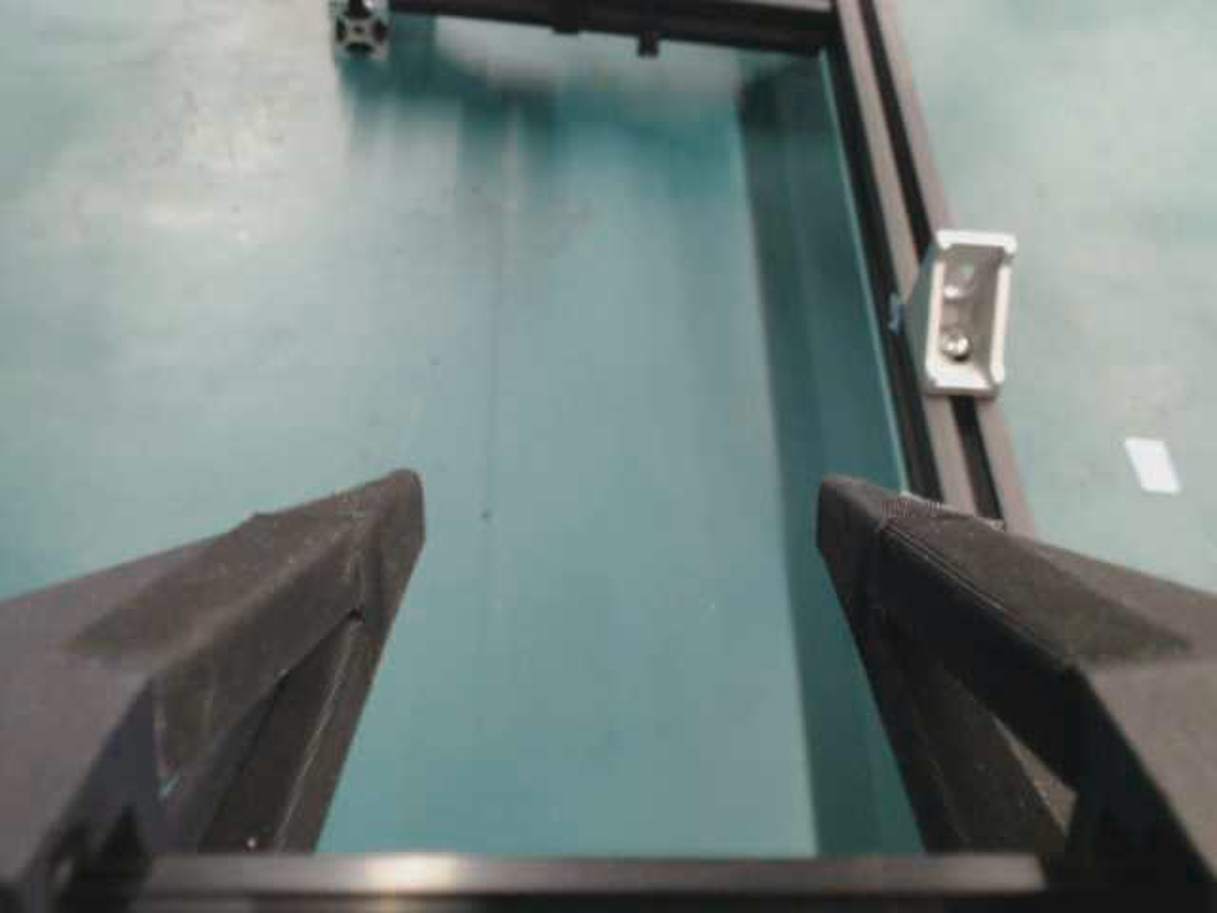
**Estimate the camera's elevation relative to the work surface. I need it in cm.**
23.9cm

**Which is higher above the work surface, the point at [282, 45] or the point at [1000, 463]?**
the point at [1000, 463]

